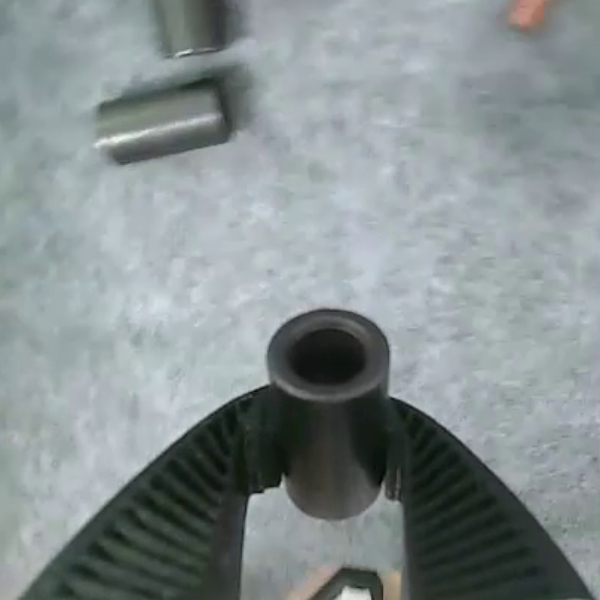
Prompt: Moving sideways, through which edge could the dark cylindrical metal sleeve at (x=183, y=118) leave the frame only after the longer trip: left or right?
Response: Right.

Prompt: If this image were displayed normally, would the dark cylindrical metal sleeve at (x=183, y=118) show up on the left or right half?
Response: Left.

